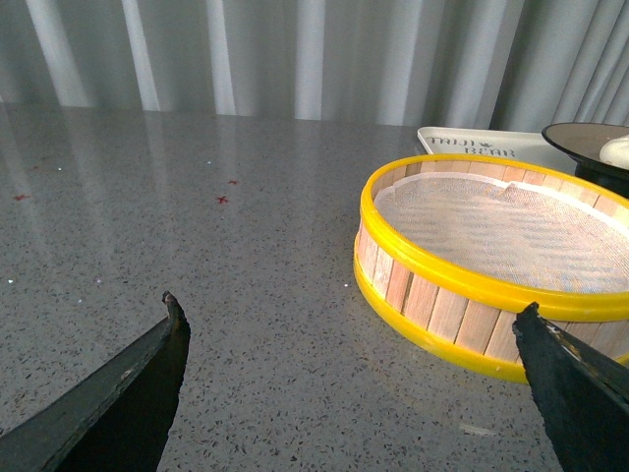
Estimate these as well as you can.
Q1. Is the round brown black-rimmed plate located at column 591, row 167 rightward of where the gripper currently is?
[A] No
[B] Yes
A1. B

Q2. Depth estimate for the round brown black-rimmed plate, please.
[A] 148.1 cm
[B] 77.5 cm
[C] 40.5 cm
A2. C

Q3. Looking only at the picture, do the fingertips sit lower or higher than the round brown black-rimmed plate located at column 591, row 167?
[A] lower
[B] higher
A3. A

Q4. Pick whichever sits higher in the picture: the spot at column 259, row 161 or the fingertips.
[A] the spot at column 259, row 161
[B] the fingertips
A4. A

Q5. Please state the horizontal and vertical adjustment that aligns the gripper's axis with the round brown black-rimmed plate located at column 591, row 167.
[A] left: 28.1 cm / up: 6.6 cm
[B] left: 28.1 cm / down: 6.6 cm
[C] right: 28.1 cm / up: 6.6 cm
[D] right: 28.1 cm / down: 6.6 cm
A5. D

